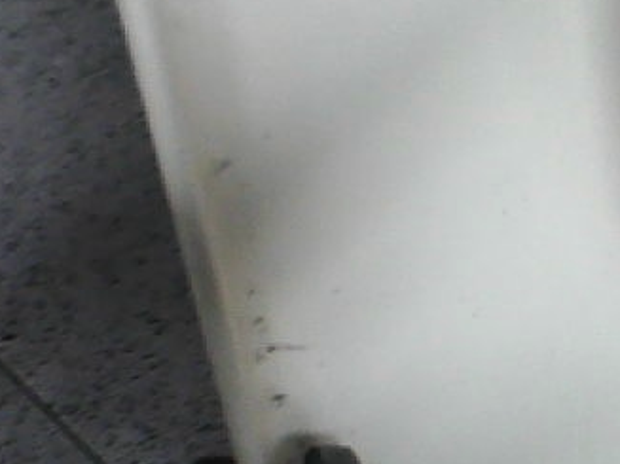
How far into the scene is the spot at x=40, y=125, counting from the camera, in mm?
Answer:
251 millimeters
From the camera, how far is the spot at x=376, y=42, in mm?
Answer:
128 millimeters
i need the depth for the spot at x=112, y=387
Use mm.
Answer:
247 millimeters
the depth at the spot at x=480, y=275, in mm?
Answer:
135 millimeters
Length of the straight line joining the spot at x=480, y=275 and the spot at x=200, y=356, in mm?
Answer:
134 millimeters
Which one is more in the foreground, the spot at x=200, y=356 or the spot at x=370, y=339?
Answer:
The spot at x=370, y=339
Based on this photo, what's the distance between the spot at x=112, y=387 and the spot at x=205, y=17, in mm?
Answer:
148 millimeters
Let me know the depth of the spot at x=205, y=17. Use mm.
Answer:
123 millimeters
